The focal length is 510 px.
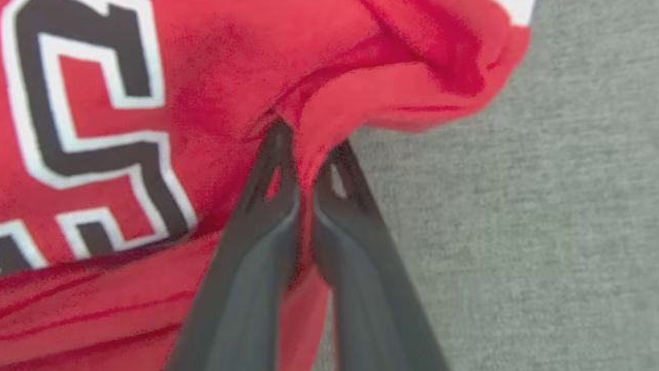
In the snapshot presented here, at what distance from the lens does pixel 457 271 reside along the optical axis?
13.0cm

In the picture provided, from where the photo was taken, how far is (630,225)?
0.412 feet

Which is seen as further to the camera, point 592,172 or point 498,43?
point 592,172

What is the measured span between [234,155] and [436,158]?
49 mm

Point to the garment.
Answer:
[92,56]

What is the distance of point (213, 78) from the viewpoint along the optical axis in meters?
0.096

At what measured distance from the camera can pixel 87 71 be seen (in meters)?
0.088

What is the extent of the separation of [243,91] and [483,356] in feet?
0.290

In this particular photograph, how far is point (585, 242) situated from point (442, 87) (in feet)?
0.176

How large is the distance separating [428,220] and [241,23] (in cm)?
6.6

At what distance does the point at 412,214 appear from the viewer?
5.01 inches

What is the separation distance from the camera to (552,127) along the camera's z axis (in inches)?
4.78

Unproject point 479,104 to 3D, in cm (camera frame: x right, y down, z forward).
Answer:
(3.1, -1.7, 10.5)

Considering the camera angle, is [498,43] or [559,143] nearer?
[498,43]

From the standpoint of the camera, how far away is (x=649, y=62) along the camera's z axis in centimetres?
11.8

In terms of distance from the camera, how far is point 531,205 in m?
0.125

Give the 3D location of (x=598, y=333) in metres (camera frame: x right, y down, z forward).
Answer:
(0.064, 0.035, 0.132)
